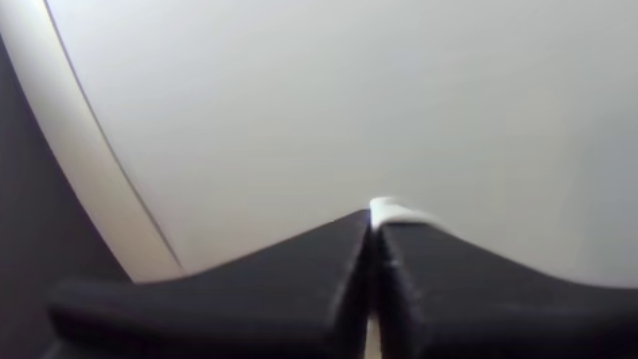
Need depth of point [205, 133] from the camera.
Point [205, 133] sits about 88.7 cm away.
Point [517, 166]: more than 20 cm from the lens or not? Answer yes or no.
Yes
Point [517, 166] is how far from point [331, 191]?
The distance is about 31.8 cm.
Need to know the nearer one: point [74, 140] or point [331, 191].
Point [331, 191] sits closer.
Need depth of point [505, 6] from the camera.
Roughly 45.2 cm.
